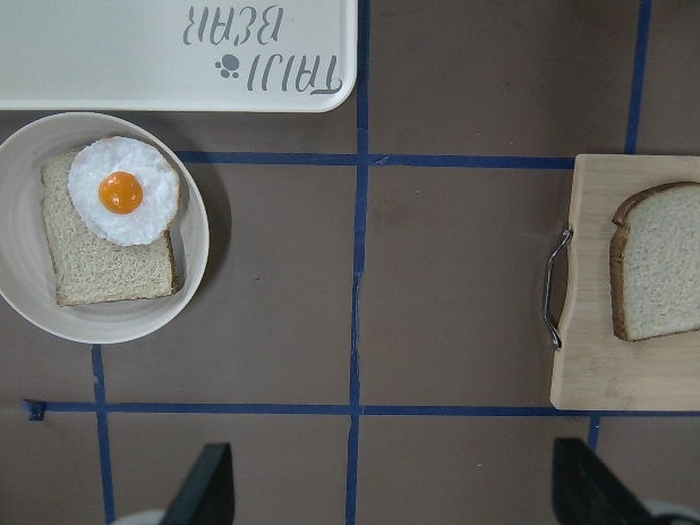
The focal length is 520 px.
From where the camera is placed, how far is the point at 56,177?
44.5 cm

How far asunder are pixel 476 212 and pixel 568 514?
1.177 ft

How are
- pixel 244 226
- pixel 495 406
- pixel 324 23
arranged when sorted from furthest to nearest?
pixel 495 406
pixel 244 226
pixel 324 23

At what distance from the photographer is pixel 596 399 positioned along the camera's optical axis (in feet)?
1.62

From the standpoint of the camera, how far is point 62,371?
0.50 metres

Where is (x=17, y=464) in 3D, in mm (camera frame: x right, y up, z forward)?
(-329, -200, 520)

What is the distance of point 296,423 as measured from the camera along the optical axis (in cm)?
51.3

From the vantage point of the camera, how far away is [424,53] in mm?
444

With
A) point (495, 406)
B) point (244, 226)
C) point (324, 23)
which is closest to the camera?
point (324, 23)

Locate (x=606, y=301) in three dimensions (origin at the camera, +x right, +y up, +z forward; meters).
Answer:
(0.234, -0.035, 0.476)

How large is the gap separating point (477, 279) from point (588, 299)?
0.332 feet

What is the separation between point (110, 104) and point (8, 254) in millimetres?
162

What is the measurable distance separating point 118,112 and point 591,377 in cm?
49.0

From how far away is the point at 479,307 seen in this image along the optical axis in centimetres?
49.1

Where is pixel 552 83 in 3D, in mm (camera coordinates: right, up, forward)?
(175, 155, 450)

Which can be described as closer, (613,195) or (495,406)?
(613,195)

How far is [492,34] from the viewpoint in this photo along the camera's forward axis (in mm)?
441

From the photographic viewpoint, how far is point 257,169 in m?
0.46

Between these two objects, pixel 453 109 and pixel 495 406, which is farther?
pixel 495 406

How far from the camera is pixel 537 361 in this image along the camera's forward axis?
1.648 feet

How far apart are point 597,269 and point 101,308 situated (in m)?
0.45

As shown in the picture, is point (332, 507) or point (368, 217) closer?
point (368, 217)

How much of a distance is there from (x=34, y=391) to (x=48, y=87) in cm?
28.3
